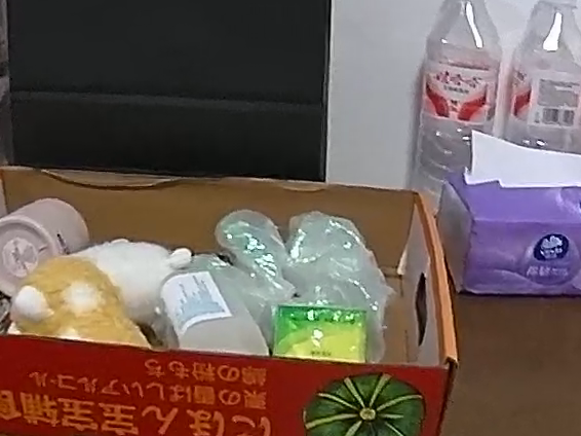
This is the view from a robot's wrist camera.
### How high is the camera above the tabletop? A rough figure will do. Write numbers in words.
Twenty-seven centimetres

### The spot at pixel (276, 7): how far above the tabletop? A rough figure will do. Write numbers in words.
Twenty centimetres

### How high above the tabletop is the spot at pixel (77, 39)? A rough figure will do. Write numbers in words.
Seventeen centimetres

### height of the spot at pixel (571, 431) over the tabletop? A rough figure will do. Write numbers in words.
Zero centimetres

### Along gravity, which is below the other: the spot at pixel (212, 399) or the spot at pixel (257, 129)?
The spot at pixel (212, 399)

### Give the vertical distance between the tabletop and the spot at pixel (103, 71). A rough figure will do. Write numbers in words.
Fifteen centimetres

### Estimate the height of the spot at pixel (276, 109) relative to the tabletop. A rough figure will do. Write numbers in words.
Twelve centimetres

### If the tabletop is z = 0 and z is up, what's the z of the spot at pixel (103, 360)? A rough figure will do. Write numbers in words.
Six centimetres

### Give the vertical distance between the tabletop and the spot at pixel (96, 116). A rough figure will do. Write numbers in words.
Eleven centimetres

